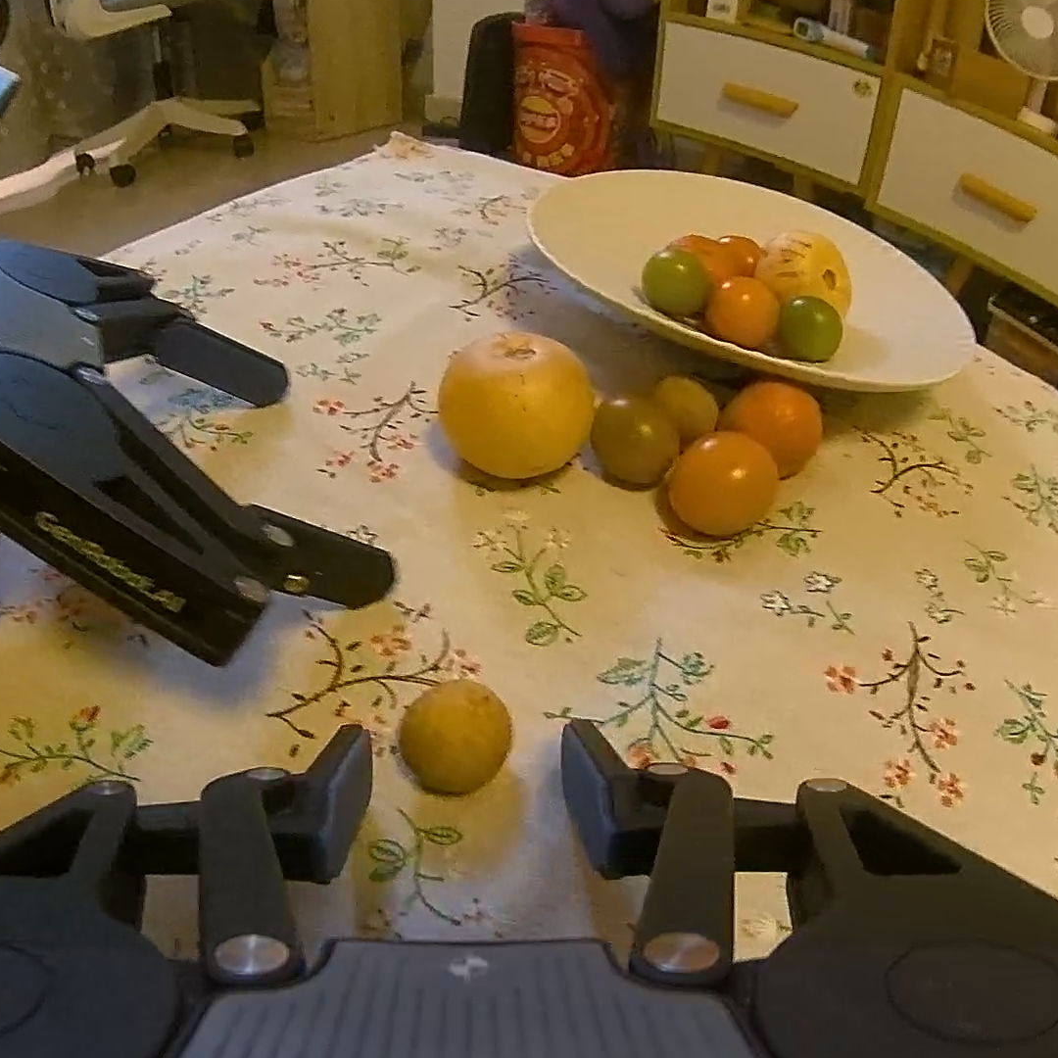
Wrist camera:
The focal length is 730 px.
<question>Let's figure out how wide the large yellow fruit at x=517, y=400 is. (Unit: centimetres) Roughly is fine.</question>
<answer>5 centimetres</answer>
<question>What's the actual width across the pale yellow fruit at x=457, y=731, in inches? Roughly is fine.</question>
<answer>1 inch</answer>
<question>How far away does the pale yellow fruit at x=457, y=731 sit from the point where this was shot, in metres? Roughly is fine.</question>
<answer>0.16 metres</answer>
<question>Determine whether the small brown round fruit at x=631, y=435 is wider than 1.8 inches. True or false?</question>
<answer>False</answer>
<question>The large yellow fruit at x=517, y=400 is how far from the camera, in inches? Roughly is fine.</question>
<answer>9 inches</answer>
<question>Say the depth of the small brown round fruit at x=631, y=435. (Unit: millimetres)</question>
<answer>231 millimetres</answer>
